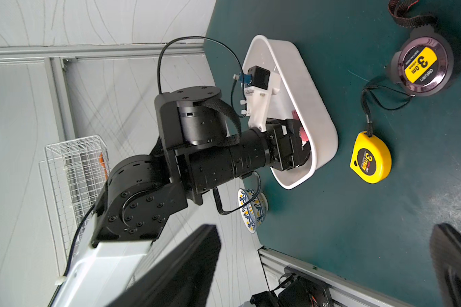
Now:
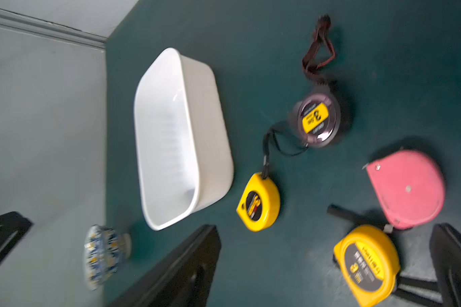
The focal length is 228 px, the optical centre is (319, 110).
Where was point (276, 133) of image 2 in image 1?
[372, 91]
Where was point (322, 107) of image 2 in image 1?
[427, 51]
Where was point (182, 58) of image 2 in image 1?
[270, 41]
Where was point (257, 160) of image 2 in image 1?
[359, 120]
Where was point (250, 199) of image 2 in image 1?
[361, 156]
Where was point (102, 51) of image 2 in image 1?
[203, 55]
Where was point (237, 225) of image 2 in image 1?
[354, 180]
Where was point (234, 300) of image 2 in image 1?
[362, 239]
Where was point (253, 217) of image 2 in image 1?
[368, 171]
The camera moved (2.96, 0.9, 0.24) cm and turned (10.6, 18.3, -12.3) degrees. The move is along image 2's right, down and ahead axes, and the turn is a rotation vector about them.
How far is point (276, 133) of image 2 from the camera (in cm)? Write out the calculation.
Same point in image 1: (372, 91)
Lens distortion: small
Without the rotation = (372, 91) rotated by (-10.6, -18.3, 12.3) degrees = (297, 137)
Disparity in x = 297 - 276 = 21 px
Pixels from centre = 297 - 319 = -22 px
Depth = (focal length * move right - pixels from centre * move ahead) / disparity = (228 * 2.96 - (-22) * 0.24) / 21 = (674.88 - (-5.28)) / 21 = 680.16 / 21 = 32.4 cm
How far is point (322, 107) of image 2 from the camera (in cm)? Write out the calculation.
Same point in image 1: (427, 51)
Lens distortion: small, but non-square pixels can throw off triangulation
Depth: about 23.7 cm
